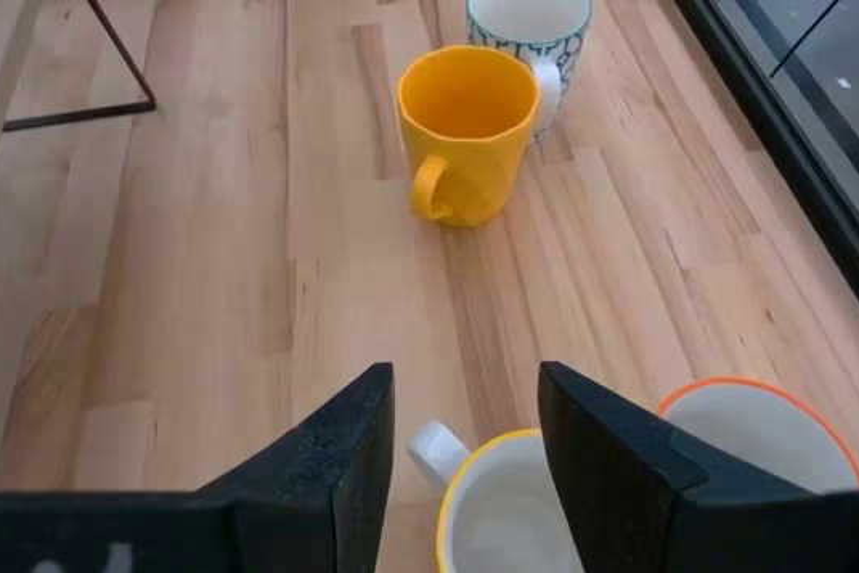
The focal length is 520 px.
Once the image is turned upside down by a half-turn rotation, is the orange-rimmed white mug at pixel (732, 410) on the right or left of the yellow-rimmed white mug at pixel (503, 536)? Answer: Left.
Scanning the image left to right, which of the orange-rimmed white mug at pixel (732, 410) or the patterned white mug at pixel (535, 29) would the arm reach last? Answer: The orange-rimmed white mug.
If I widen the canvas only on the side opposite where the patterned white mug at pixel (535, 29) lies relative to the gripper, do I extend the right or left edge? Answer: Left.
